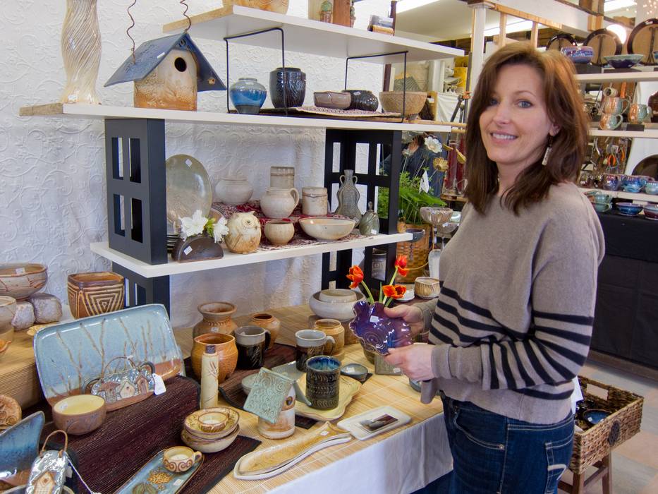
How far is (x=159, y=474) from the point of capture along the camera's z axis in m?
1.16

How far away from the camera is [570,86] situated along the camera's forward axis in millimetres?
1062

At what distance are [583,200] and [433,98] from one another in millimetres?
4195

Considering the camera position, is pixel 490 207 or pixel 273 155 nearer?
pixel 490 207

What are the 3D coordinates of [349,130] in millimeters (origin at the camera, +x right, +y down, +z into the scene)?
(84, -479, 2297)

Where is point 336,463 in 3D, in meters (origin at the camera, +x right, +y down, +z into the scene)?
(0.02, 0.48, 1.24)

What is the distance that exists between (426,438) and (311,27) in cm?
120

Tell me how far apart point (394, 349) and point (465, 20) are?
7215 millimetres

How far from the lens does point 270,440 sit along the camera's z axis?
4.39 ft

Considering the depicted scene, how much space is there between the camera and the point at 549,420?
1087 millimetres

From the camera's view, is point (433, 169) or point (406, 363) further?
point (433, 169)

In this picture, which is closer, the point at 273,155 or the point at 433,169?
the point at 273,155

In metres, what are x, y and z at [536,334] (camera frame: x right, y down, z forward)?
(0.38, 0.16, 1.03)

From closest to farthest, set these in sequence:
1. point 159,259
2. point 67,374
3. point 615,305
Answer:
1. point 67,374
2. point 159,259
3. point 615,305

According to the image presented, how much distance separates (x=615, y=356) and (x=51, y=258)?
3.05 meters

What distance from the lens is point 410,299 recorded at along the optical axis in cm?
212

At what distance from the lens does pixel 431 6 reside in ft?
22.0

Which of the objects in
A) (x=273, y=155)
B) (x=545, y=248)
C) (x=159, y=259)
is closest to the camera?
(x=545, y=248)

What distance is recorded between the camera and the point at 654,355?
3.11m

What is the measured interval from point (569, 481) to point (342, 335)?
1.16 m

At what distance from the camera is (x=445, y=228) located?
2682 millimetres

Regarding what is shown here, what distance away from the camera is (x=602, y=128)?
11.6 ft

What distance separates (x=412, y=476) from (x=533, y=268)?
70cm
